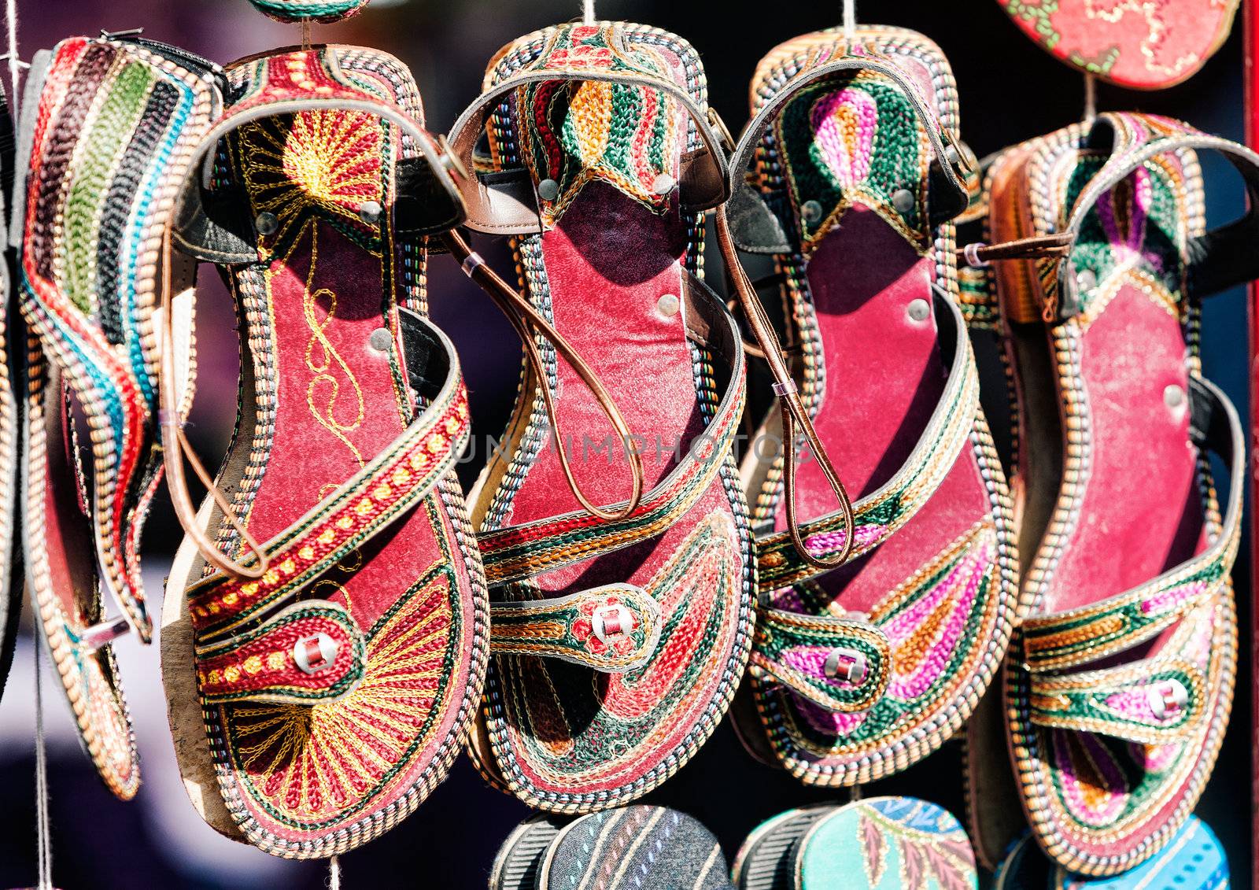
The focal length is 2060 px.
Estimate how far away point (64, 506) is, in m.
0.616
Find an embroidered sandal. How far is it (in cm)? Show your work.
Position in the image: (320, 468)
Edges: (320, 852), (326, 46)
Apparent size = √((326 − 320)² + (852 − 46)²) = 806 px
Real size ≈ 25.2 cm
Depth = focal length × real size / apparent size = 2060 × 25.2 / 806 = 64.4 cm
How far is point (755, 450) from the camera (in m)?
0.733
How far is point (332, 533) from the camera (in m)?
0.615
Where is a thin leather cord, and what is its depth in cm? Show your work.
Position in the image: (787, 405)
Edges: (719, 207), (840, 564)
Apparent size = √((840 − 719)² + (564 − 207)²) = 377 px
Real size ≈ 12.3 cm
Depth = focal length × real size / apparent size = 2060 × 12.3 / 377 = 67.2 cm
